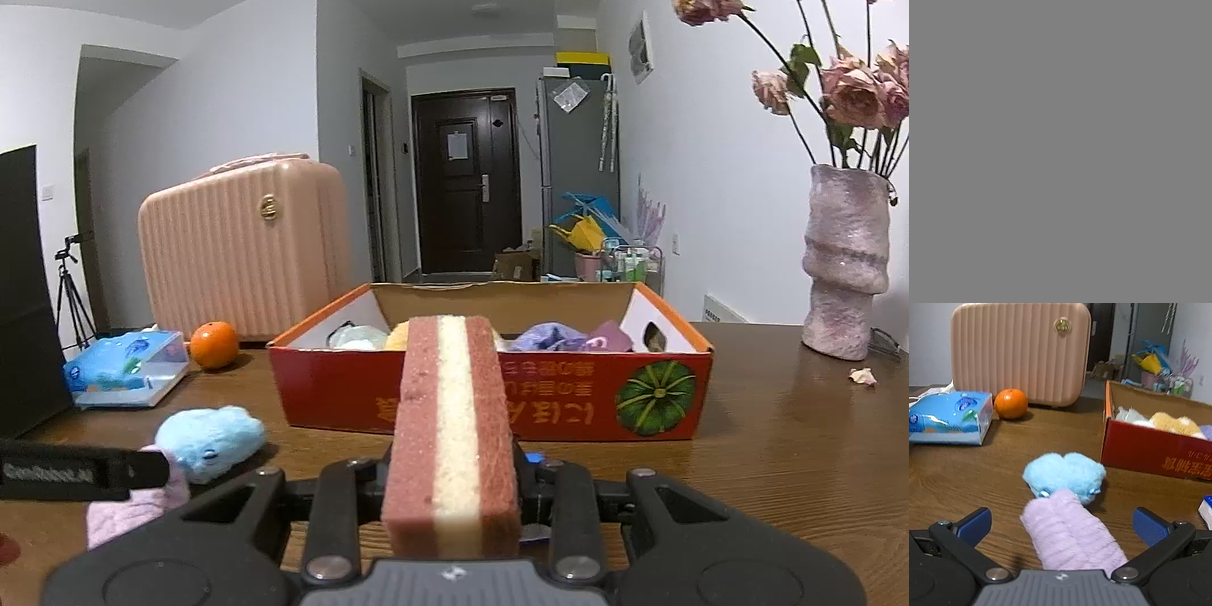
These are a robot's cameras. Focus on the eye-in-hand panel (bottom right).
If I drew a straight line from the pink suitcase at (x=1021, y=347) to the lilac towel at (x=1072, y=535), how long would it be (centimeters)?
Around 37.8 centimeters, point to point.
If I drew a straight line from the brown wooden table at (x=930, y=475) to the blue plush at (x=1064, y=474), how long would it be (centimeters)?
Around 17.9 centimeters, point to point.
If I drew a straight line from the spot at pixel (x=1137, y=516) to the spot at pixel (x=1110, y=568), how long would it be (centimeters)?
Around 3.8 centimeters, point to point.
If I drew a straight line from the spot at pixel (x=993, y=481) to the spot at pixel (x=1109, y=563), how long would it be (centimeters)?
Around 17.6 centimeters, point to point.
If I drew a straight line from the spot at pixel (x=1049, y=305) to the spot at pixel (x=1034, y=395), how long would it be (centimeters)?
Around 18.8 centimeters, point to point.
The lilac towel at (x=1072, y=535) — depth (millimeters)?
147 millimeters or so.
